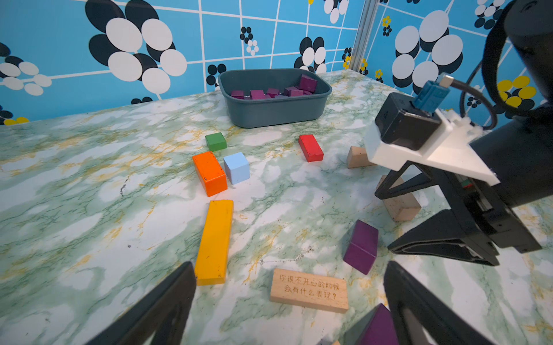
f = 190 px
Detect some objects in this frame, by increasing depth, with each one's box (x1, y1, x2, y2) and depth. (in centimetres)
1. wooden block: [270, 269, 349, 313]; 19.0 cm
2. yellow block: [195, 200, 234, 286]; 19.5 cm
3. purple block: [344, 220, 378, 275]; 21.7 cm
4. orange block: [193, 151, 228, 197]; 26.4 cm
5. light blue cube: [224, 152, 250, 185]; 28.2 cm
6. wooden block: [347, 146, 375, 168]; 33.7 cm
7. green block: [205, 132, 227, 152]; 34.7 cm
8. red block: [298, 135, 324, 162]; 35.6 cm
9. gray plastic bin: [218, 68, 332, 128]; 37.8 cm
10. purple block: [250, 90, 265, 100]; 42.4 cm
11. purple block: [285, 87, 303, 97]; 44.5 cm
12. purple block: [231, 90, 244, 99]; 45.7 cm
13. purple block: [299, 74, 317, 93]; 49.9 cm

